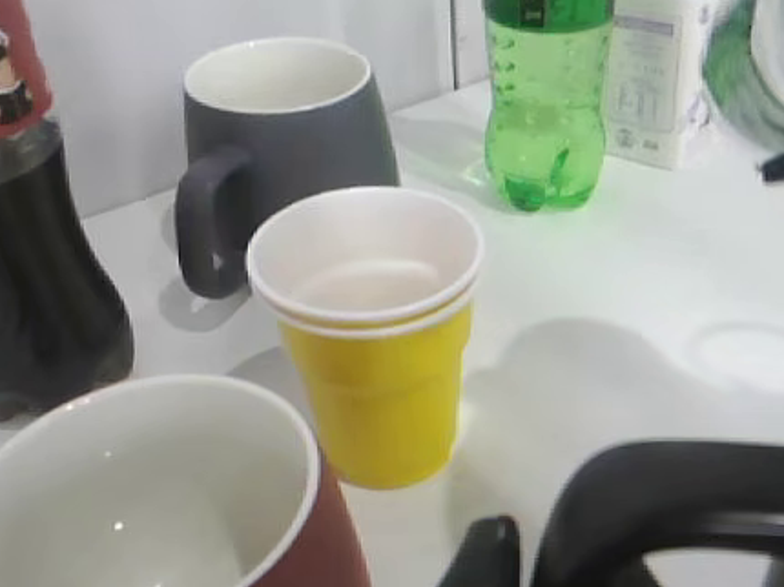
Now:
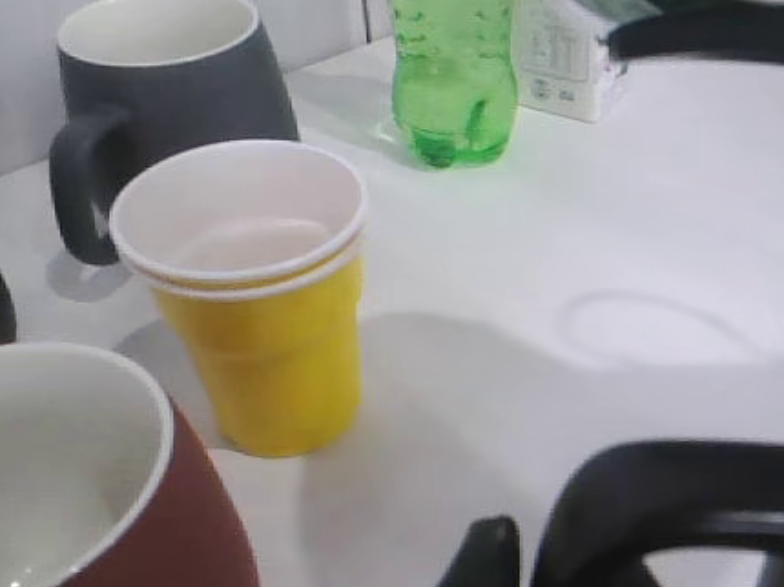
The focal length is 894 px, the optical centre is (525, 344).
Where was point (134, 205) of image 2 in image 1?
[267, 245]
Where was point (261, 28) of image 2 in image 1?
[372, 80]
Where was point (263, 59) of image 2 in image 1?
[373, 109]
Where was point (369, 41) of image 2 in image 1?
[456, 87]
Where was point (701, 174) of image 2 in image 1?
[783, 225]
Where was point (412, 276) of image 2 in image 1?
[504, 316]
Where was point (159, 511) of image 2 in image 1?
[307, 538]
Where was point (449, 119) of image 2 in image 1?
[537, 165]
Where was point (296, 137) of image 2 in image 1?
[398, 182]
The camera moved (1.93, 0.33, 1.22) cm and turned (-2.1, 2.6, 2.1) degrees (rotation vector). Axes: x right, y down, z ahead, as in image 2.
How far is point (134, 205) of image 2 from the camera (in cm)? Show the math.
Match in image 1: (267, 245)
Lens distortion: small
With the camera's turn undone = (267, 245) rotated by (2.1, -2.6, -2.1) degrees = (217, 220)
Shift in x = 217 - 134 = 83 px
Pixels from centre = 217 - 525 = -308 px
Depth = (focal length * move right - pixels from centre * move ahead) / shift = (894 * 1.93 - (-308) * 1.22) / 83 = (1725.42 - (-375.76)) / 83 = 2101.18 / 83 = 25.3 cm
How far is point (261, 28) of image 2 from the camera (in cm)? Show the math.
Match in image 1: (372, 80)
Lens distortion: small
With the camera's turn undone = (372, 80) rotated by (2.1, -2.6, -2.1) degrees = (317, 48)
Shift in x = 317 - 261 = 56 px
Pixels from centre = 317 - 525 = -208 px
Depth = (focal length * move right - pixels from centre * move ahead) / shift = (894 * 1.93 - (-208) * 1.22) / 56 = (1725.42 - (-253.76)) / 56 = 1979.18 / 56 = 35.3 cm
